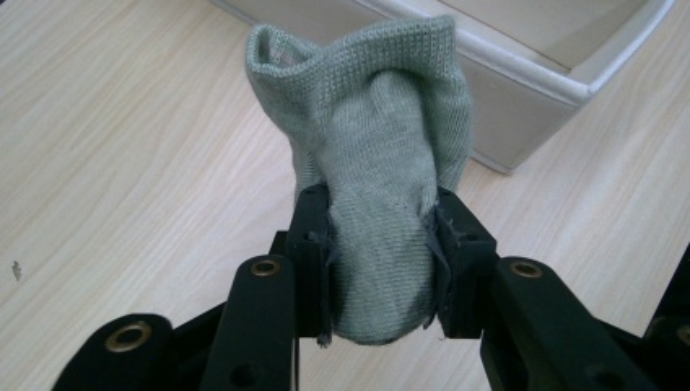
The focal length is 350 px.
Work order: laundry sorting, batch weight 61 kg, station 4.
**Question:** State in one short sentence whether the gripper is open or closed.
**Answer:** The gripper is closed around a sock.

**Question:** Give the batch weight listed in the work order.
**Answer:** 61 kg

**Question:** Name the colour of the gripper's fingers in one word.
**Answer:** Black

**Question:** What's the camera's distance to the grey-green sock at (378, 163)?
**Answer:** roughly 0.094m

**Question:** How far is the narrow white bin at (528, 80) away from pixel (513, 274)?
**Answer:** roughly 0.137m

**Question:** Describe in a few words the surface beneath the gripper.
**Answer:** A light wood-grain surface

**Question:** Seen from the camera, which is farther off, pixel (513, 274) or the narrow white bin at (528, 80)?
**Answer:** the narrow white bin at (528, 80)

